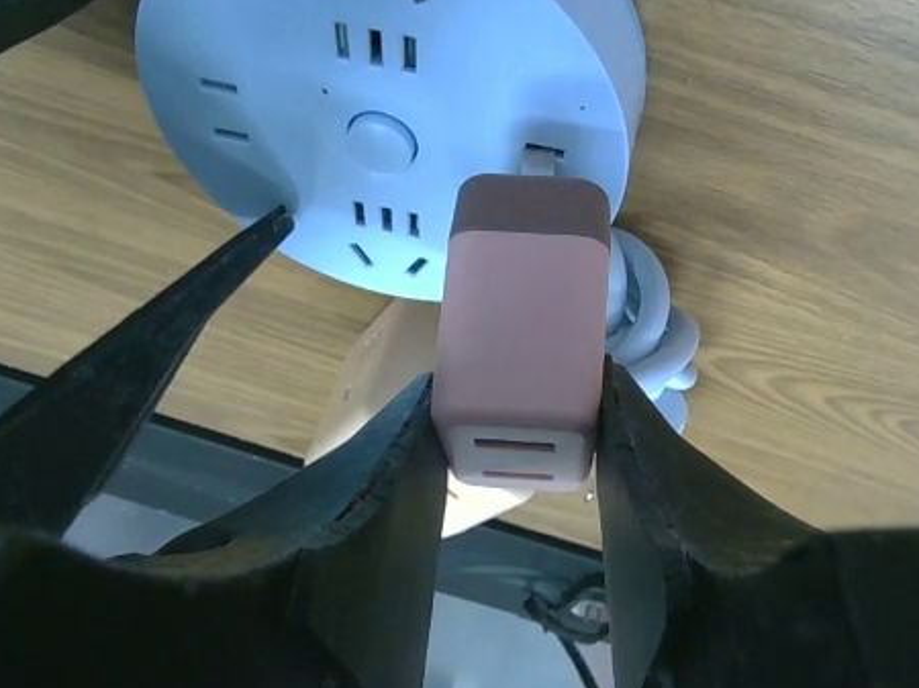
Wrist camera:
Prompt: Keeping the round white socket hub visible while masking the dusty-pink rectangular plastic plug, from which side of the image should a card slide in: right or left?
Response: right

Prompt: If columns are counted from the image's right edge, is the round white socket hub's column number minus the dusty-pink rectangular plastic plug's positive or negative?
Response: positive

